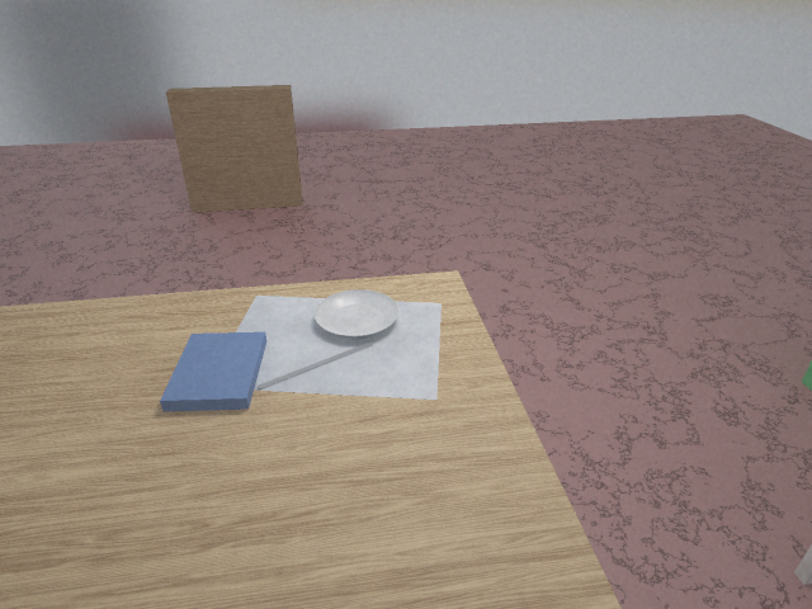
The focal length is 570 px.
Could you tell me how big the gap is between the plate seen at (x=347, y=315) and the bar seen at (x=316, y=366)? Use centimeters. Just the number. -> 1.5
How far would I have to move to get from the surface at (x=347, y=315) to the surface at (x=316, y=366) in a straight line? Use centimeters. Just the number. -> 19.5
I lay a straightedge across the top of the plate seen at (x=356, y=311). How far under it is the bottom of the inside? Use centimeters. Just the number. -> 2.0
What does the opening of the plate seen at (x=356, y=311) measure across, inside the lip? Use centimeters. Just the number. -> 19.0
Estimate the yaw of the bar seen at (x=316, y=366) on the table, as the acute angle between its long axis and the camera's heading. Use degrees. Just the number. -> 56
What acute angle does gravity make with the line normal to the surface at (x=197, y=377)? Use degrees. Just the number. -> 0
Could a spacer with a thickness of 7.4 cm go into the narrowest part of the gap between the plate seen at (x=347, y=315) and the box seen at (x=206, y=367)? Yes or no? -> Yes.
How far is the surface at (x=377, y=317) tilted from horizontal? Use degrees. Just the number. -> 2
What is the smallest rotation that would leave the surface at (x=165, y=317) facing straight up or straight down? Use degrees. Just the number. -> 0
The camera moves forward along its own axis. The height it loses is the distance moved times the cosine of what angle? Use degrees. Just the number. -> 57
